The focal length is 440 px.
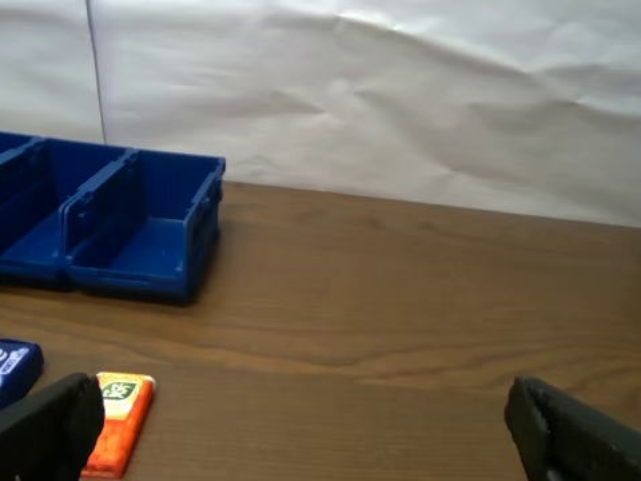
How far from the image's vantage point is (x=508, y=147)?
1.915 ft

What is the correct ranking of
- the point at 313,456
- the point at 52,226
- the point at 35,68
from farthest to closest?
the point at 35,68, the point at 52,226, the point at 313,456

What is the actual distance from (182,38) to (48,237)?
10.59 inches

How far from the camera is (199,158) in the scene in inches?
17.72

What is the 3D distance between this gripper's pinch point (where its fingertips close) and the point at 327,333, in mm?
270

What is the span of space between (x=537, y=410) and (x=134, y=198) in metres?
0.432

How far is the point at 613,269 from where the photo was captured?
530 millimetres

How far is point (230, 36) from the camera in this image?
1.655 feet

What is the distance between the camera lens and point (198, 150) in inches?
22.49

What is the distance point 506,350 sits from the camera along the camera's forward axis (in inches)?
14.78

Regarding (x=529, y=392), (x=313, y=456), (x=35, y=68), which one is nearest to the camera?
(x=529, y=392)

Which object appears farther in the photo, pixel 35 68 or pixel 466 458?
pixel 35 68

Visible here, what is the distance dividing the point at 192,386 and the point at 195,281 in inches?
4.08

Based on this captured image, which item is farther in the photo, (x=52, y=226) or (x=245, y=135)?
(x=245, y=135)

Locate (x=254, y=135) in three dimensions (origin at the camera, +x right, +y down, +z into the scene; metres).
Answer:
(-0.086, -0.135, 0.563)

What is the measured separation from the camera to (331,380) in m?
0.322

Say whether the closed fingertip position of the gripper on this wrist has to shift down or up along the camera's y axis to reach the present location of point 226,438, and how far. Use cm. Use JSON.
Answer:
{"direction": "down", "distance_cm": 9.1}

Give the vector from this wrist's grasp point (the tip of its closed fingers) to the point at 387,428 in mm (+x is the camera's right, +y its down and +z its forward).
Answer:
(47, 94, 192)

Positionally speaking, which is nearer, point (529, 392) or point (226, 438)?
point (529, 392)

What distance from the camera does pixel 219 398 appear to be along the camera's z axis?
293 millimetres

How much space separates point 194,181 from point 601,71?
50.0 centimetres

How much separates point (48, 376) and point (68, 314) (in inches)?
2.56

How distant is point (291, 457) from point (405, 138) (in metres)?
0.425

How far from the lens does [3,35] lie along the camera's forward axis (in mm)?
506

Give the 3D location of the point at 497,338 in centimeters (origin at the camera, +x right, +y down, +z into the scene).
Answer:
(15.6, 8.7, 38.8)

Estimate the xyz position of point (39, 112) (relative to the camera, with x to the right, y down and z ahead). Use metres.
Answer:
(-0.361, -0.164, 0.550)

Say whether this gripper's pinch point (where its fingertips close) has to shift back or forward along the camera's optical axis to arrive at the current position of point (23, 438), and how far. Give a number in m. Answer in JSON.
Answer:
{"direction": "back", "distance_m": 0.026}
